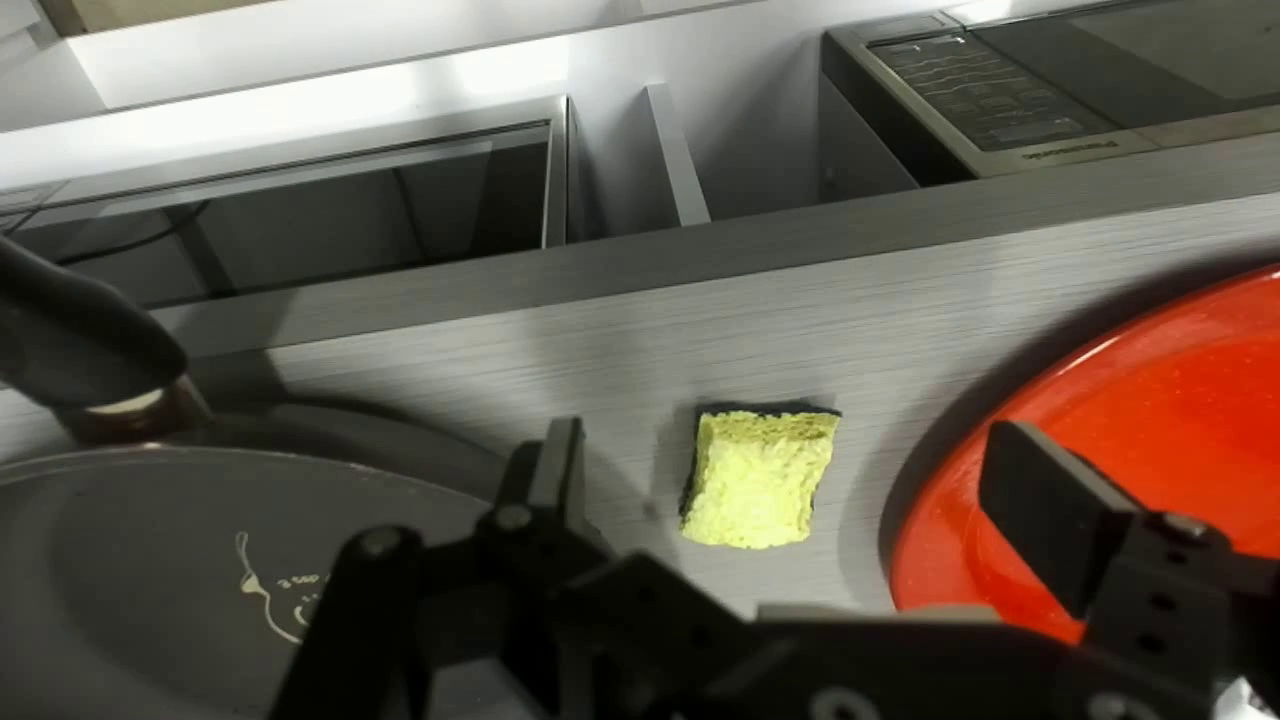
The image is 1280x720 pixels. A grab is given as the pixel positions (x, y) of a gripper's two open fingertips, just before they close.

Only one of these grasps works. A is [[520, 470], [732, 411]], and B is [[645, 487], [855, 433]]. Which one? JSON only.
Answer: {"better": "B", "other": "finger_hits_object"}

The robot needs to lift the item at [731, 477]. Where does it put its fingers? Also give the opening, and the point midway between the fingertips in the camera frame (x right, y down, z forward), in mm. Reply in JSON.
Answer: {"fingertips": [[664, 460], [840, 463]], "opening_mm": 72, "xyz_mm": [46, 41, 291]}

